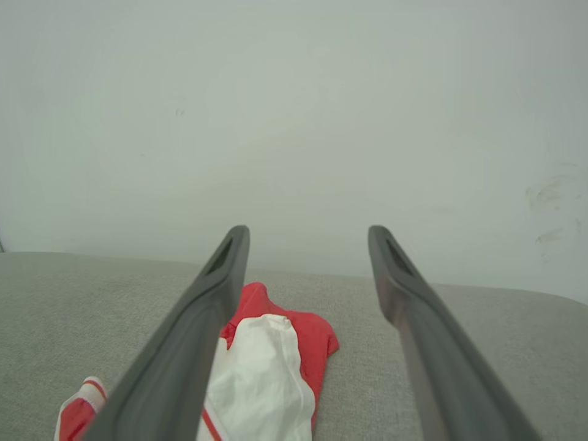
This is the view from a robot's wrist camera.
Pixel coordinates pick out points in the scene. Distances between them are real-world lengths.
pixel 531,131 / pixel 422,300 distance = 0.617 m.
relative depth pixel 48,110 wrt pixel 127,327 = 0.341 m.
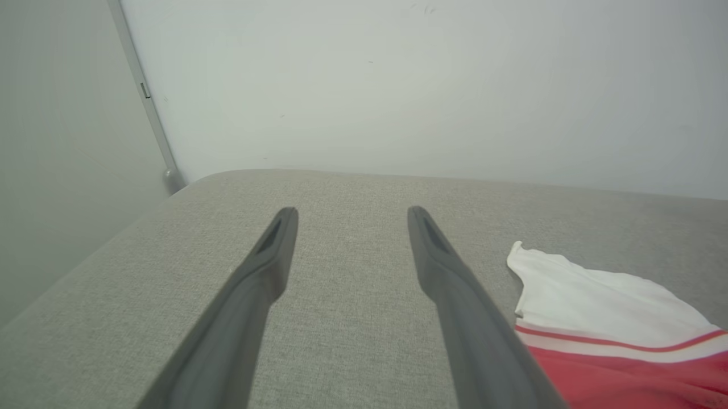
pixel 387,221 / pixel 353,121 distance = 0.362 m.
relative depth pixel 588,289 wrt pixel 325,387 = 0.059 m.
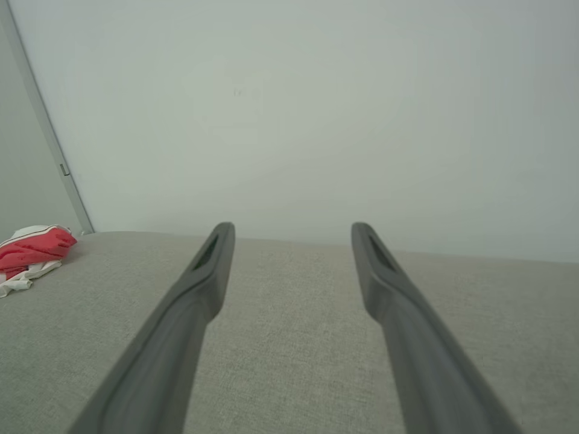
pixel 8,219 / pixel 418,93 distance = 1.046 m.
relative depth pixel 8,219 wrt pixel 201,61 = 0.138 m.
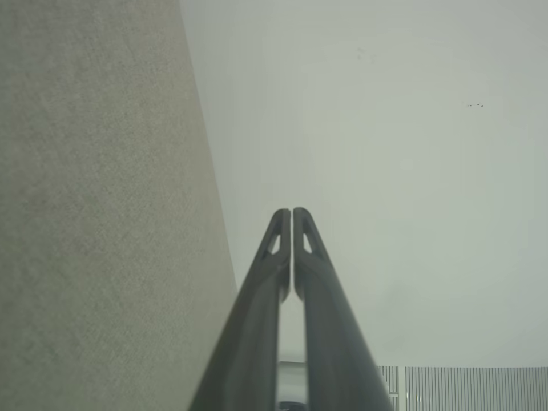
pixel 314,129 / pixel 138,383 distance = 0.523 m.
relative depth pixel 338,261 wrt pixel 248,140 = 0.188 m.
